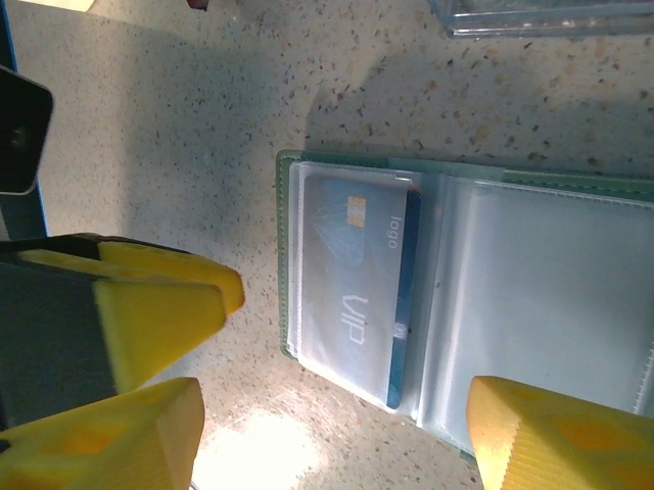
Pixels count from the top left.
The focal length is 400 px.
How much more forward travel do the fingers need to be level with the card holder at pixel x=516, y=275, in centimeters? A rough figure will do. ~3 centimeters
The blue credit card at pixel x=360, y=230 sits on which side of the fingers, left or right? right
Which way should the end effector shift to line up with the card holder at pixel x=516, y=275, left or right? right
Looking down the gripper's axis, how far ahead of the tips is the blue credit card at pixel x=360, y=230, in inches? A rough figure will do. ~3 inches
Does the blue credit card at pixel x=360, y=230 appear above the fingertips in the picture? yes
